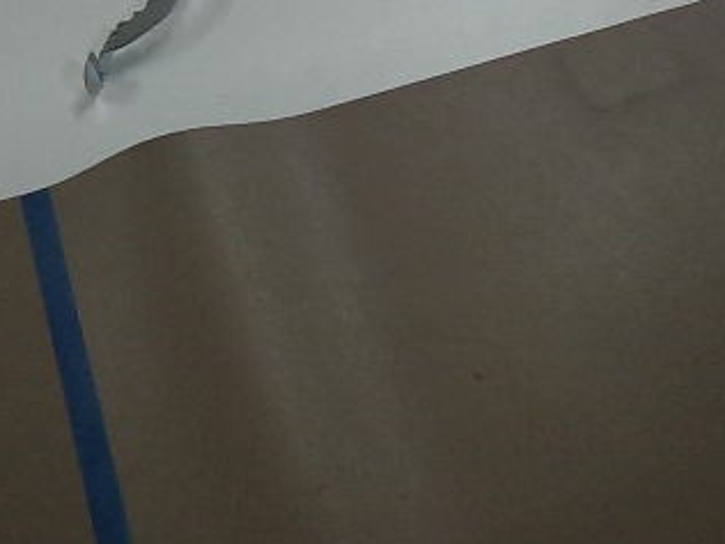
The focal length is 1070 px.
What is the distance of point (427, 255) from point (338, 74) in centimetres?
18.9

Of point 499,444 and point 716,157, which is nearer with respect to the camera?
point 499,444

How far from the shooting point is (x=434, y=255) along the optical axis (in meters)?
0.364

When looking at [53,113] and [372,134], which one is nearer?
[372,134]

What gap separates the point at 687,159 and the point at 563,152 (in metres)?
0.045

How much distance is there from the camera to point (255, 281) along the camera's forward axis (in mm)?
358

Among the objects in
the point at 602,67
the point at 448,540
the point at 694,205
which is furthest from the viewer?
the point at 602,67

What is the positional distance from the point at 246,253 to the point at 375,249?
44 millimetres

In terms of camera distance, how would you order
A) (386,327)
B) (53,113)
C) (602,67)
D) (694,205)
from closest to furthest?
(386,327)
(694,205)
(602,67)
(53,113)

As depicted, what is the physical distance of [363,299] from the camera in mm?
356

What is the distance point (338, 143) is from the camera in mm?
383

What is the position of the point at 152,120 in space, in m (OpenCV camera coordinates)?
(-0.101, -0.073, 0.511)

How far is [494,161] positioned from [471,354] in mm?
75

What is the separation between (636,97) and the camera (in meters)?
0.395

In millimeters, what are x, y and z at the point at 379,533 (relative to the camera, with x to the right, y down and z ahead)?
(5, 77, 322)

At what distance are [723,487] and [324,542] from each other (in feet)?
0.402

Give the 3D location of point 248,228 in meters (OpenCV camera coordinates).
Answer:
(-0.039, -0.015, 0.367)

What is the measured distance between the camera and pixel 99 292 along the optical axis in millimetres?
355

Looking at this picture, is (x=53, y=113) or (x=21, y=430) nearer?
(x=21, y=430)

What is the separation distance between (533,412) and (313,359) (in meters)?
0.072

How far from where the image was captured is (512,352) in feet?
1.145

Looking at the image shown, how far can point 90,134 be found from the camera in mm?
506

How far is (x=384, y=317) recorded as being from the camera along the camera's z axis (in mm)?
353
